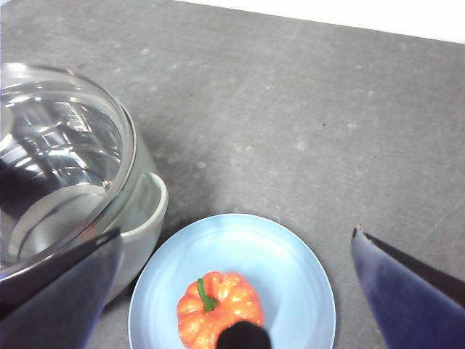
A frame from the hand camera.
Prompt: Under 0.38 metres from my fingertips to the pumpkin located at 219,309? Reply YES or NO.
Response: YES.

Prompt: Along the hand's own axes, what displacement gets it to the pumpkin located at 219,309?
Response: Left: 0.016 metres, down: 0.142 metres, forward: 0.109 metres.

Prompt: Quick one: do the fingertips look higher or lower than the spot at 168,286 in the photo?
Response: Higher.

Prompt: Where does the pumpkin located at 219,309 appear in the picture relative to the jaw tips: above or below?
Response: Below.

